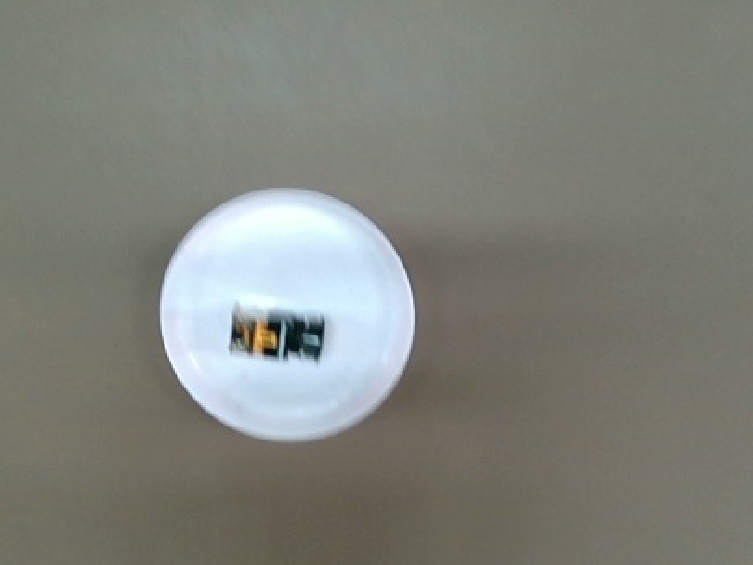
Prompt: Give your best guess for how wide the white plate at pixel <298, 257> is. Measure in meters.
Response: Best guess: 0.18 meters.

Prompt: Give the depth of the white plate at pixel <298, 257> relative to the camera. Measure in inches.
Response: The white plate at pixel <298, 257> sits about 21 inches away.

